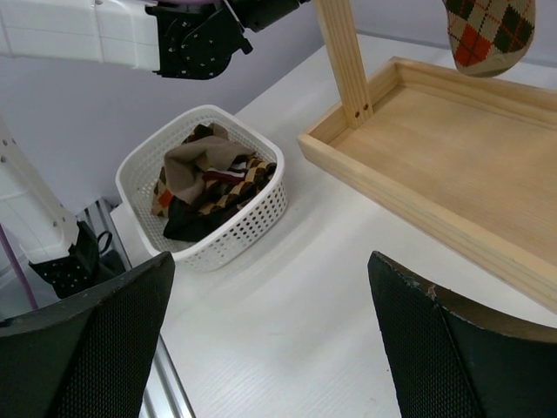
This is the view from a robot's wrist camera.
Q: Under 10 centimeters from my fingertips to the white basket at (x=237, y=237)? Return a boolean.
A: false
